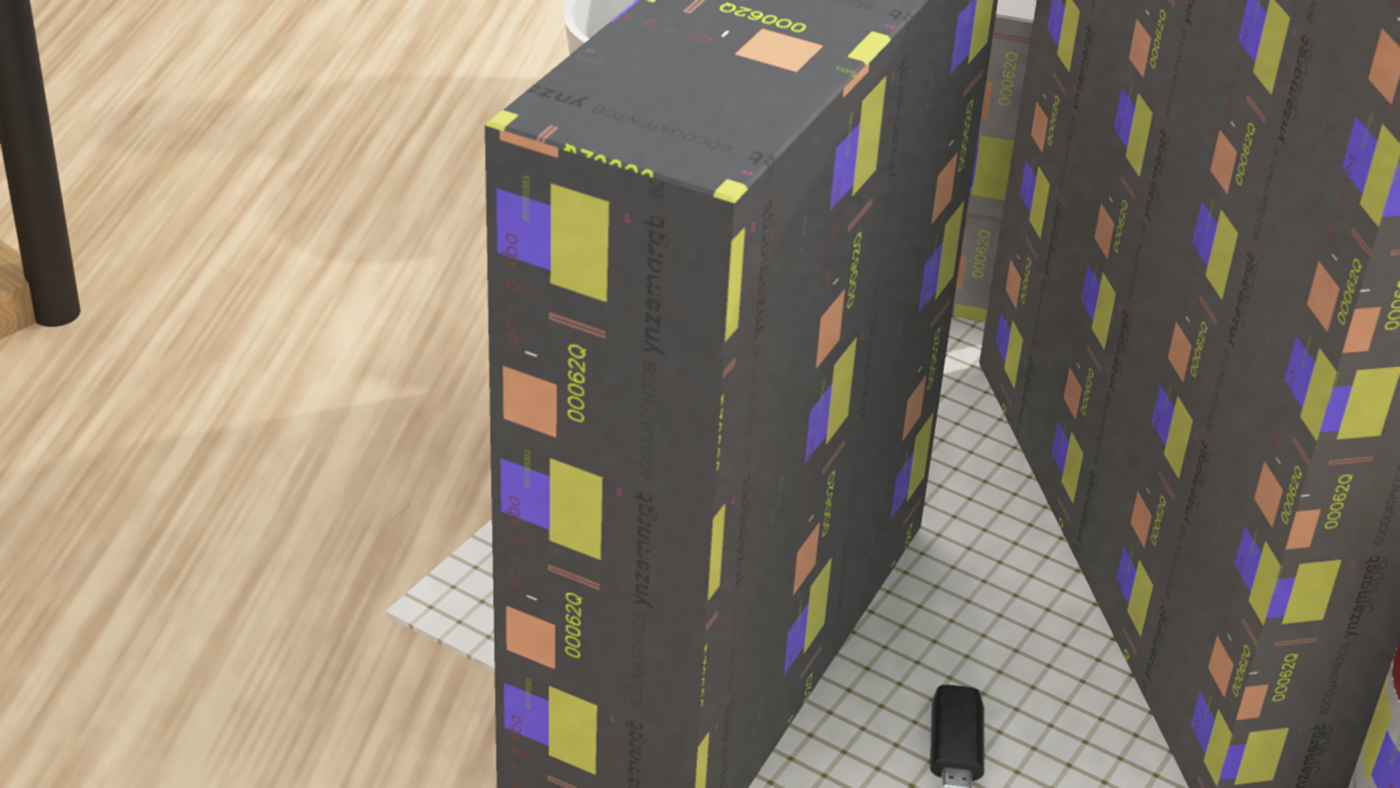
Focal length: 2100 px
> If you stretched a string from pixel (688, 175) straight to the plug at pixel (957, 736), how long would it be? Roughly is fine. Write numbers in words.
two hundred twenty-five millimetres
> Next, the distance between pixel (447, 461) and pixel (906, 335). Roughly is fine. Write numbers in words.
one hundred eighty-two millimetres
> Kindly provide the distance between pixel (543, 262) and pixel (1350, 34). Roughly is fine. Write numbers in words.
one hundred eighty-five millimetres
> Please verify whether the lens is less than 1000 millimetres from the plug at pixel (957, 736). (Y/N)
Y
> Camera distance of pixel (762, 729)? Roughly is fine. Write numbers in words.
five hundred seventy-five millimetres
> Need depth of pixel (447, 461) from the camera. Roughly is fine. Write numbers in words.
six hundred ninety-one millimetres
> Need to know if pixel (453, 70) is further from the camera than pixel (543, 262). (Y/N)
Y
> Need depth of pixel (906, 335) from the camera. Roughly is fine. Write numbers in words.
five hundred eighty-two millimetres
